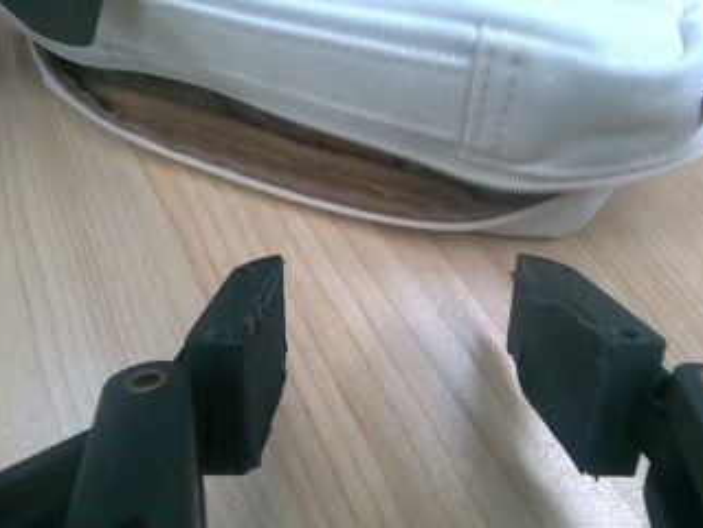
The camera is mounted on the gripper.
Seen from the camera, point [365, 161] lies at a depth of 139 mm.
Point [93, 293] lies at roughly 142 mm from the camera.
As far as I can tell, point [36, 51] is 168 mm from the camera.
